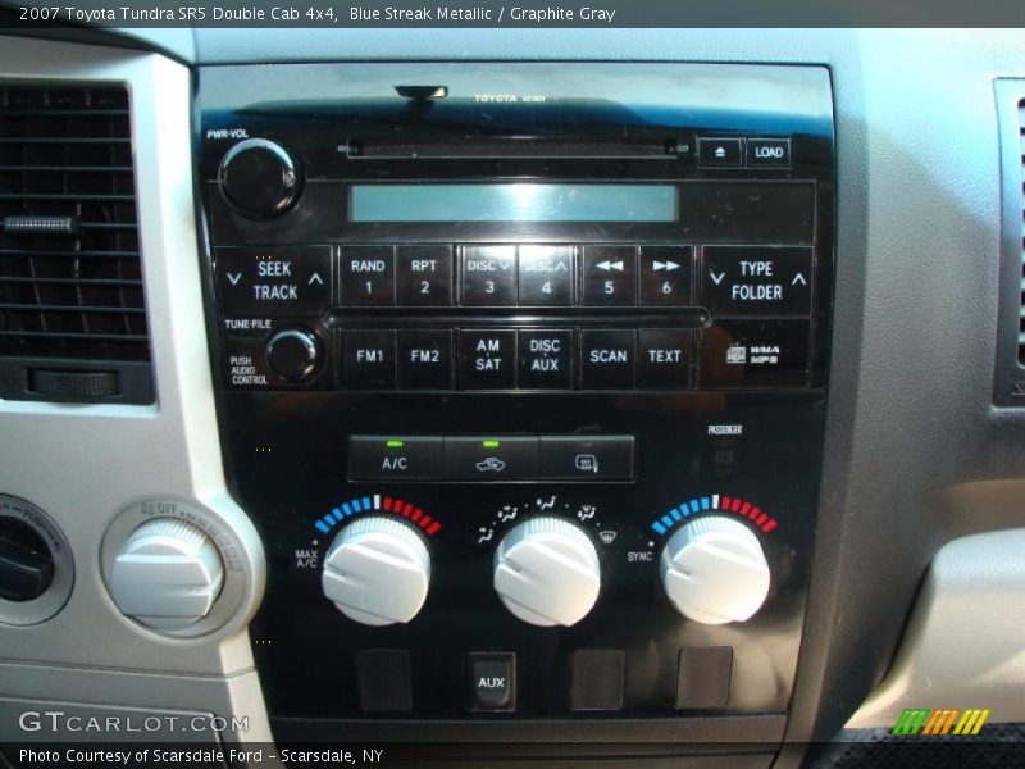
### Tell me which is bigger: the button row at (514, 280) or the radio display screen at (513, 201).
the button row

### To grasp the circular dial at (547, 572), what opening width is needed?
4 cm

